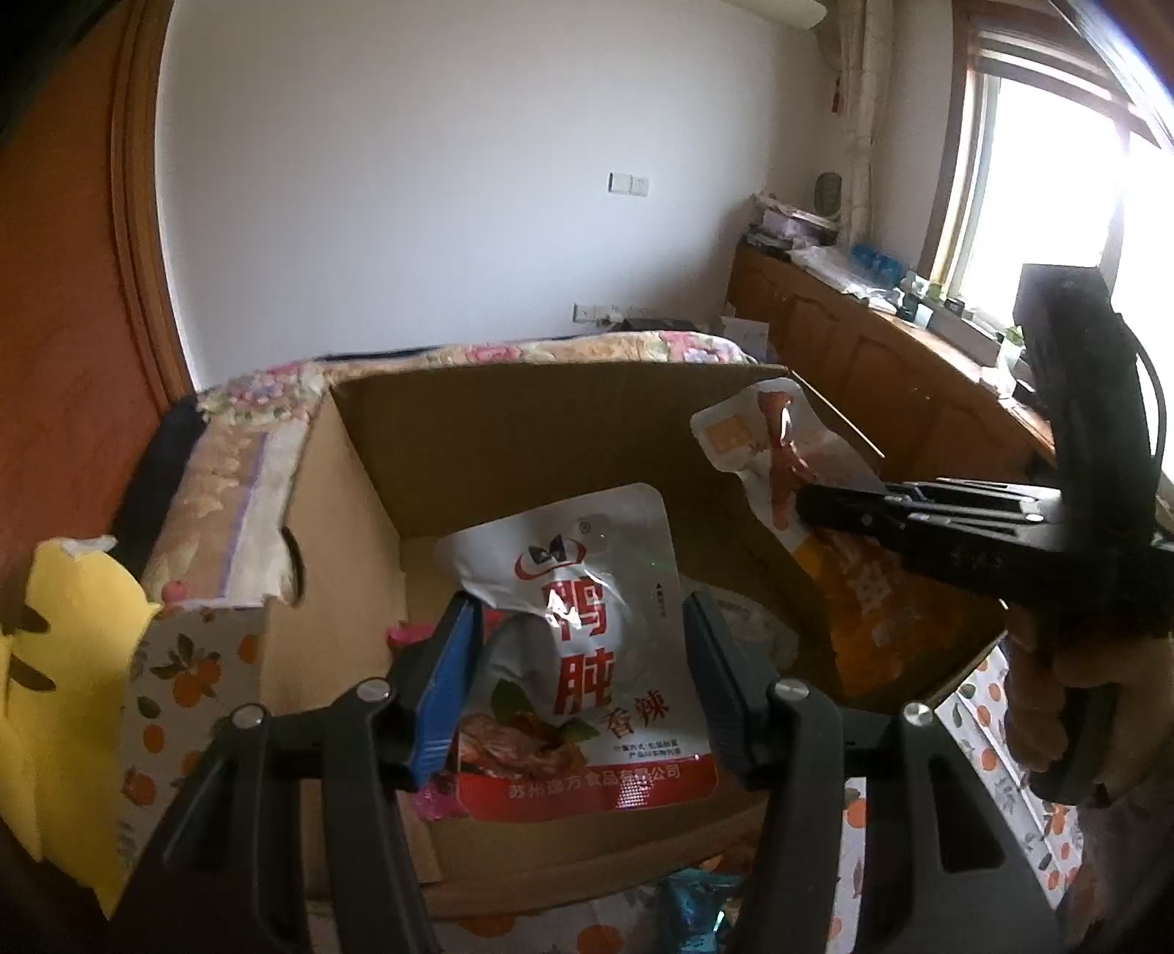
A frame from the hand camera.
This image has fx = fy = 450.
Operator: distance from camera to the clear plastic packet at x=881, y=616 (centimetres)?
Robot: Estimated at 15.2 cm.
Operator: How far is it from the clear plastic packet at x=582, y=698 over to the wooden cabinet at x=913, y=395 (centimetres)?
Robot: Just about 150.7 cm.
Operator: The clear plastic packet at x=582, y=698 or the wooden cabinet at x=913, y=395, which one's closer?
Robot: The nearer one is the clear plastic packet.
